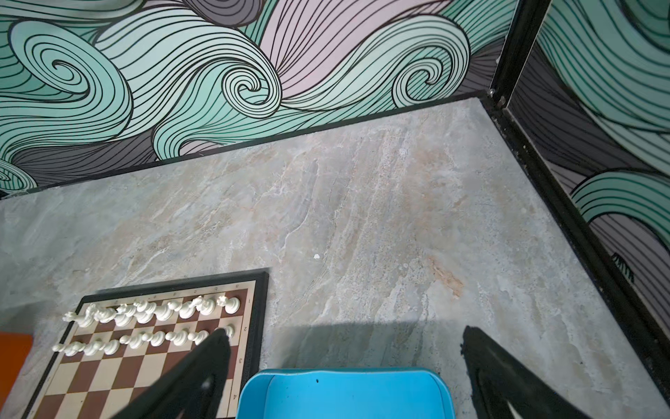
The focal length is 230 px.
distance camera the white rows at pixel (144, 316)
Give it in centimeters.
About 31.0cm.

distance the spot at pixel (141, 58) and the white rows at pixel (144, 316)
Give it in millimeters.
About 392mm.

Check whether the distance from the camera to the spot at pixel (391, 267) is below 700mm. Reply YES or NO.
YES.

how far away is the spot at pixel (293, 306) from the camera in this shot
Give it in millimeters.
About 306mm.

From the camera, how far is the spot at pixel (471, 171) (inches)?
About 14.3in.

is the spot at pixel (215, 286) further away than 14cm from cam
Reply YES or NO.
YES.

